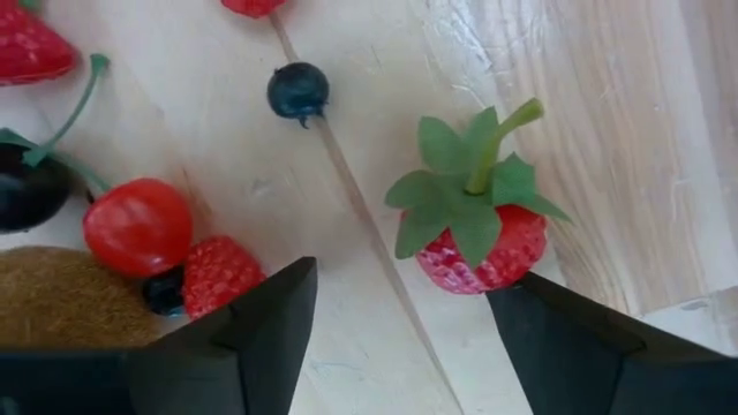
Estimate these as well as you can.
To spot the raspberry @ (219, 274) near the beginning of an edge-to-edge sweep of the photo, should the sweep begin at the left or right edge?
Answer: left
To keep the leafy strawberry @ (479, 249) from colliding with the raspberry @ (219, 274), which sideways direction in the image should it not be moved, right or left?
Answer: left
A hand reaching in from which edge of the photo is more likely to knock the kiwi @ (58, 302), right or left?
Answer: left
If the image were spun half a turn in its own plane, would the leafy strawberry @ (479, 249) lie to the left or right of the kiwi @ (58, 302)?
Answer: left
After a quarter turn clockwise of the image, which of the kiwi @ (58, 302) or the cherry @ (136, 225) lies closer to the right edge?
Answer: the cherry
